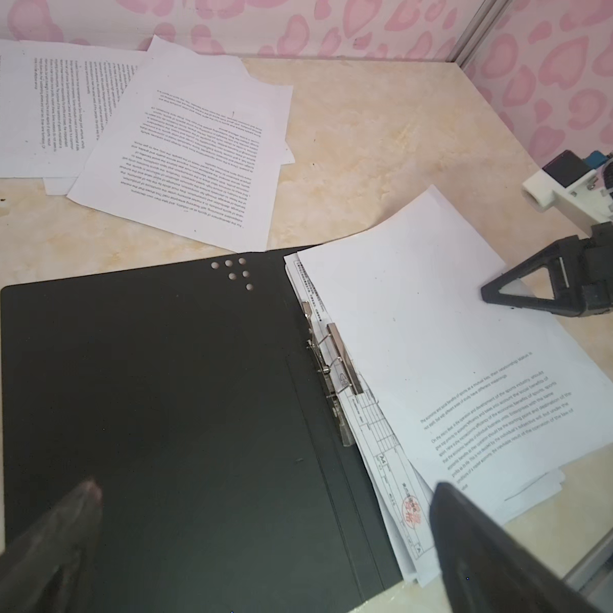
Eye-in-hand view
- In the left-right direction, how far is the metal spine clip at (324, 369) from the fingers, in m? Answer in a sentence.
- The side offset from the fingertips to the metal spine clip at (324, 369) works out to 0.062 m right.
- In the left-right direction, how far is the sheet at (497, 399) from the fingers, in m? Answer in a sentence.
- The side offset from the fingertips to the sheet at (497, 399) works out to 0.262 m right.
- how much further does the gripper need to advance to be level with the metal spine clip at (324, 369)
Answer in m. Answer in a sentence.
- The forward distance from the fingertips along the gripper's pointing direction to the metal spine clip at (324, 369) is 0.211 m.
